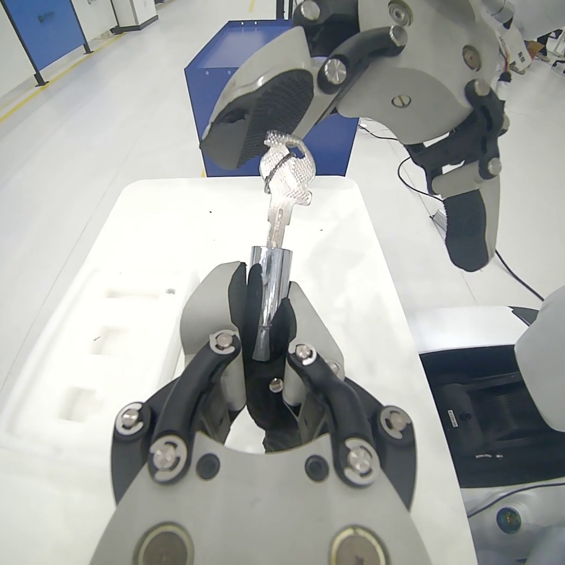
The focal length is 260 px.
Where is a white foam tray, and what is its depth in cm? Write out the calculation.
Location: (108, 346)
Opposite edges: (52, 458), (154, 270)
Apparent size = sqrt((154 - 52)**2 + (458 - 270)**2) = 214 px
True size ~ 29.0 cm
Distance from the camera = focal length * true size / apparent size = 260 * 29.0 / 214 = 35.2 cm
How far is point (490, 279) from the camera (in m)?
1.220
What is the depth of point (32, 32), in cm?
277.0
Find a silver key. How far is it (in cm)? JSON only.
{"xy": [287, 173], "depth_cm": 11.0}
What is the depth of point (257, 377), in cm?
11.0
